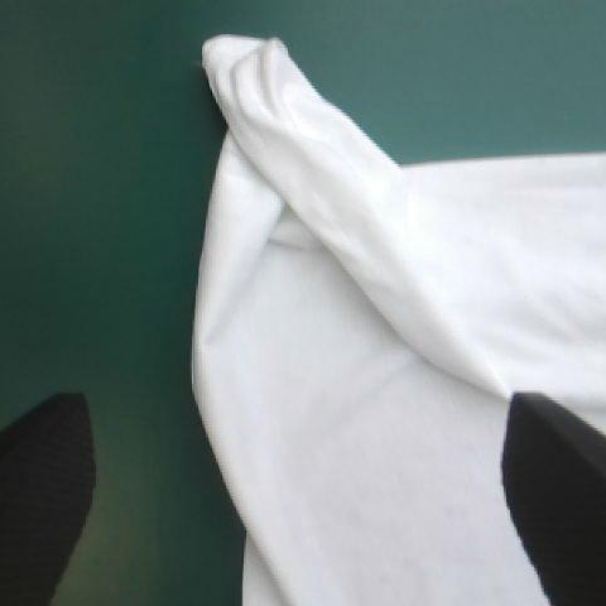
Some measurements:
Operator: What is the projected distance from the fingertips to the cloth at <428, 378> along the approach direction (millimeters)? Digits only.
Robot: 174
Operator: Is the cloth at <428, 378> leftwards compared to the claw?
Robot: No.
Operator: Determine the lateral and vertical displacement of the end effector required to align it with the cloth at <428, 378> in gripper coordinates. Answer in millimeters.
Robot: right 67, then down 90
